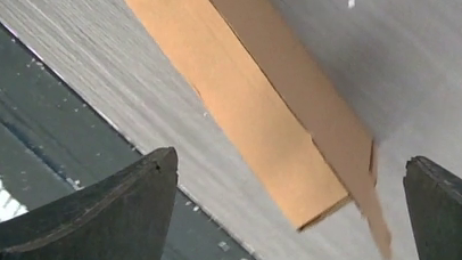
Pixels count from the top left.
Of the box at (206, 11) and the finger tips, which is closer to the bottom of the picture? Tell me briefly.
The finger tips are nearer the bottom of the picture than the box at (206, 11).
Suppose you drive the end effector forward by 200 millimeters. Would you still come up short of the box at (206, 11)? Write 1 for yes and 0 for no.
0
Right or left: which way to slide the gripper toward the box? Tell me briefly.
The box? left.
